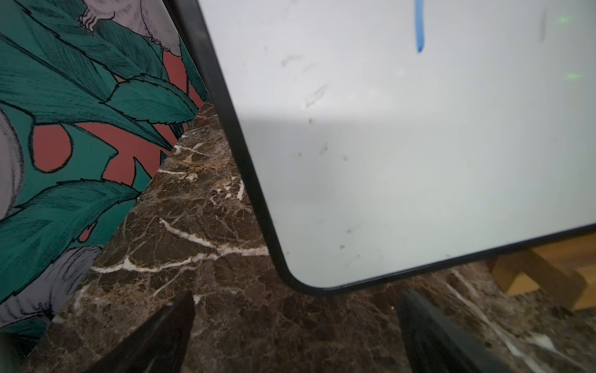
(1) Before grasping the whiteboard at (417, 113), should you move the gripper right?
Solution: yes
(2) how far ahead along the gripper direction is the whiteboard at (417, 113)
Report lengths in centimeters.
Solution: 0.7 centimeters ahead.
